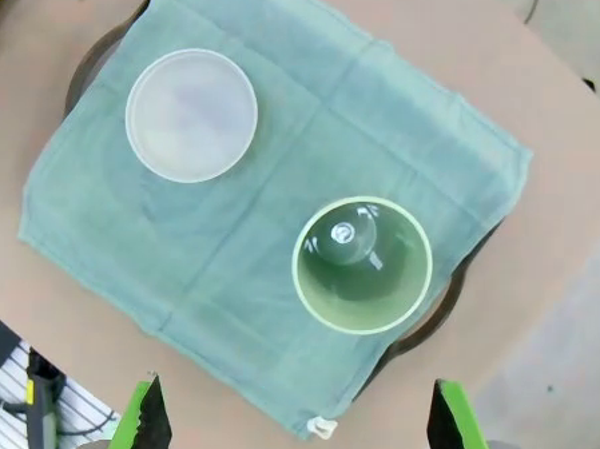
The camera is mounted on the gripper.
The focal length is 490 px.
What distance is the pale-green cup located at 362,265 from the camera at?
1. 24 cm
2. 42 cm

2

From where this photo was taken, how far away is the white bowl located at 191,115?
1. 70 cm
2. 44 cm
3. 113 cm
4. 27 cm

2

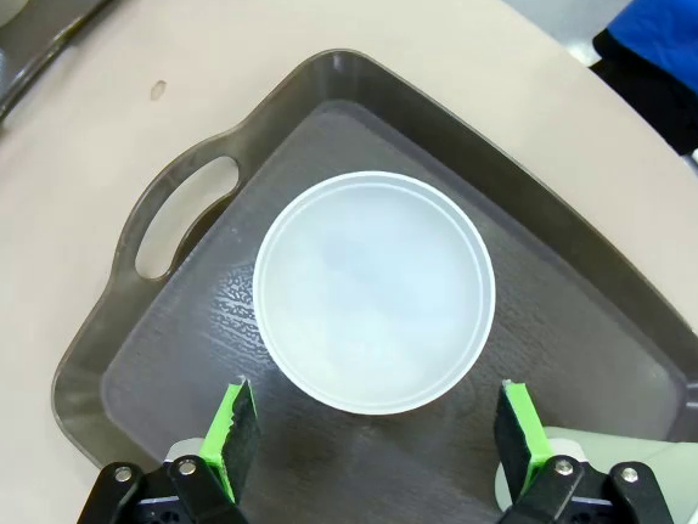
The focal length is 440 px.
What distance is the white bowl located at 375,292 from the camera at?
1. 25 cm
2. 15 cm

1

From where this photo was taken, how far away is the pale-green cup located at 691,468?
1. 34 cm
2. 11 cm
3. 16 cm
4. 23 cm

2

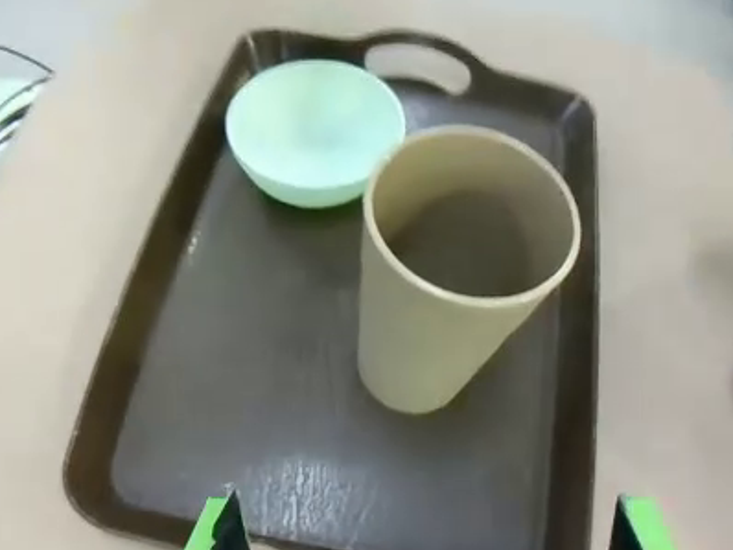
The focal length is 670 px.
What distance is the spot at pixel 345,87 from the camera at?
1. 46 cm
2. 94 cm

1

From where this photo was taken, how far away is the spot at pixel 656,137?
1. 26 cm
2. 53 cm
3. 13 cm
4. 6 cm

2

